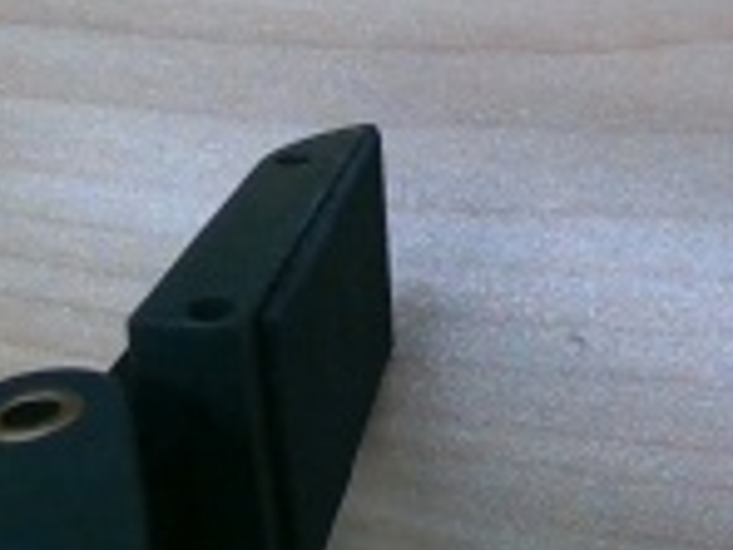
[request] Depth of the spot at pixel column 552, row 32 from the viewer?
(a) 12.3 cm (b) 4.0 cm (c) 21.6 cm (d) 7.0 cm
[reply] (a)
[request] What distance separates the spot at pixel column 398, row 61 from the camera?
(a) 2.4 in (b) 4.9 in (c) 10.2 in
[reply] (b)
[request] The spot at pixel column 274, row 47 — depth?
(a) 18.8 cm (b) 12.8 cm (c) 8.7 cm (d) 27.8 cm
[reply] (b)
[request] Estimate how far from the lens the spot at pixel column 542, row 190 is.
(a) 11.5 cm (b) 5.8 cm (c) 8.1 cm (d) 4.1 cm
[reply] (a)
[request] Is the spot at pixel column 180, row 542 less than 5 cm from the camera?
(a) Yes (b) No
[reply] (b)
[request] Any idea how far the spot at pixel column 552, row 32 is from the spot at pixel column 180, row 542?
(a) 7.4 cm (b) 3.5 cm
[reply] (a)
